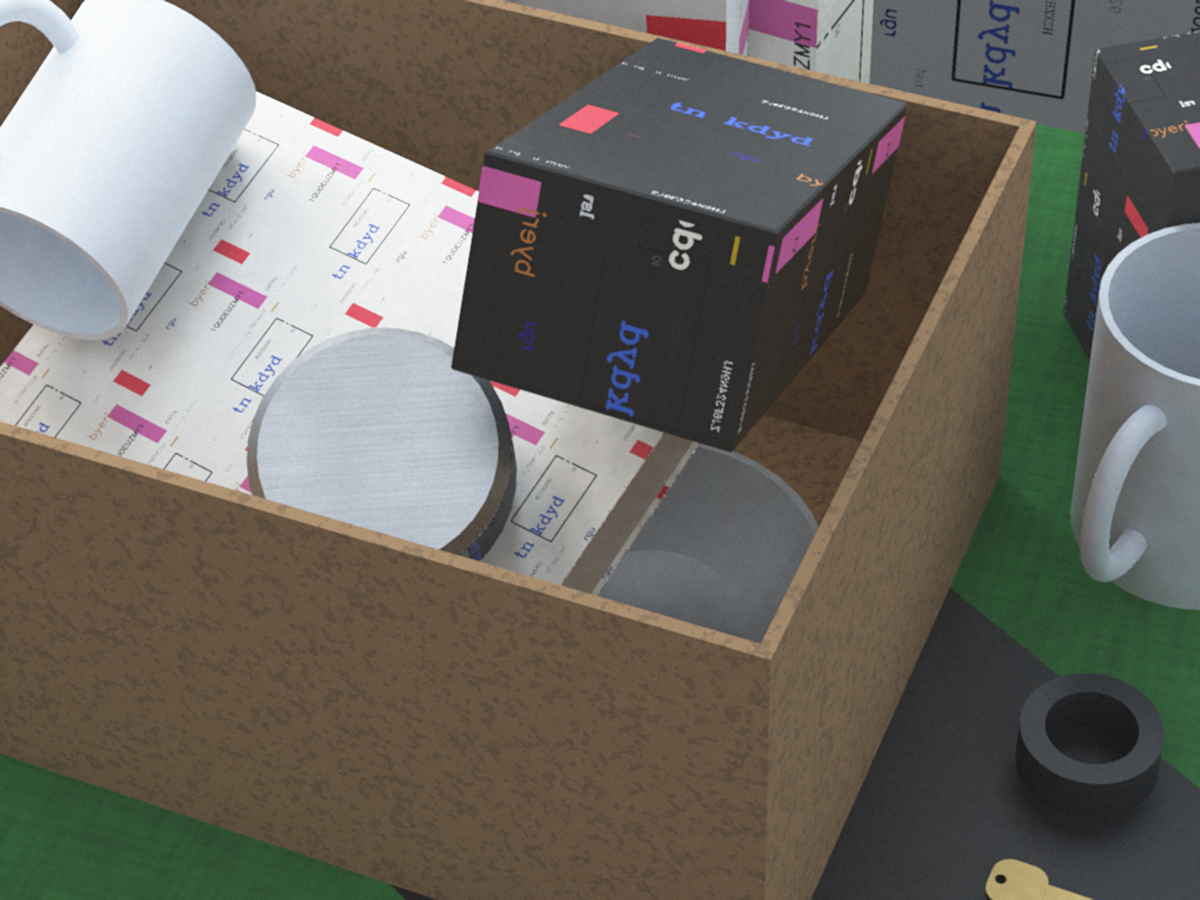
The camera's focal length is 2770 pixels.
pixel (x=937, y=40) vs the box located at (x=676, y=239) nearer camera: the box located at (x=676, y=239)
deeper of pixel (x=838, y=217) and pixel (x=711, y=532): pixel (x=711, y=532)
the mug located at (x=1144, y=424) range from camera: 942 mm
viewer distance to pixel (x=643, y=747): 822 mm
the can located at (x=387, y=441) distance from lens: 880 mm
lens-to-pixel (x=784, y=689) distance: 799 mm
